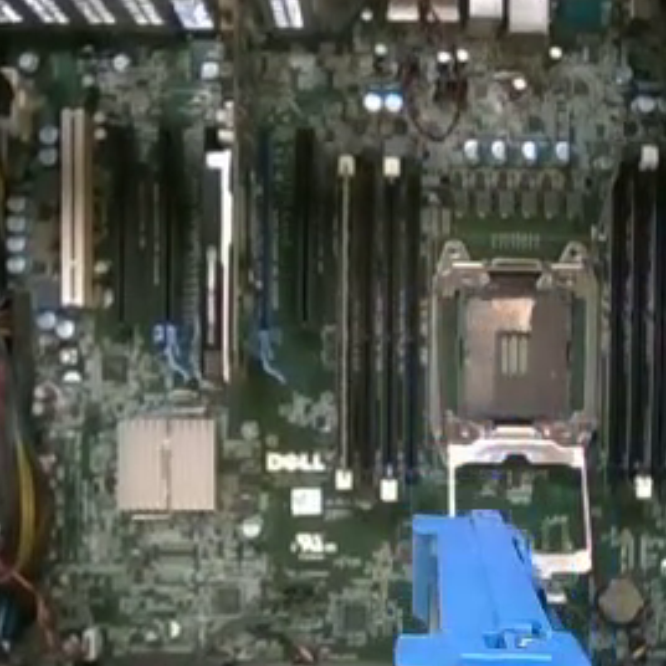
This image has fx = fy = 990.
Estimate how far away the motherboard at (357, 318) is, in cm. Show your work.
True size: about 29.0 cm
Edges: (357, 28), (357, 657)
Size in pixels = 657 - 28 = 629 px
Depth = focal length * true size / size in pixels = 990 * 29.0 / 629 = 45.6 cm
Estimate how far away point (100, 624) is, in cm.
46.0
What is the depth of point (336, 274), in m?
0.45
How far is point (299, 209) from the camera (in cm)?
44.6
